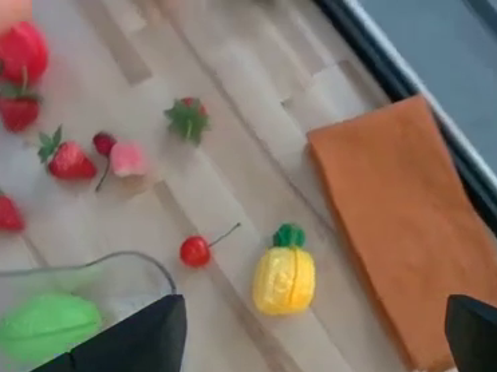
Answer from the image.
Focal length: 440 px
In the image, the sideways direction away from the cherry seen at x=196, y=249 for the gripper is right.
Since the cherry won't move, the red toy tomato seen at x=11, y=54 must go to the right in the image to meet it.
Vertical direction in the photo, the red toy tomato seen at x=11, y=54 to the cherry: down.
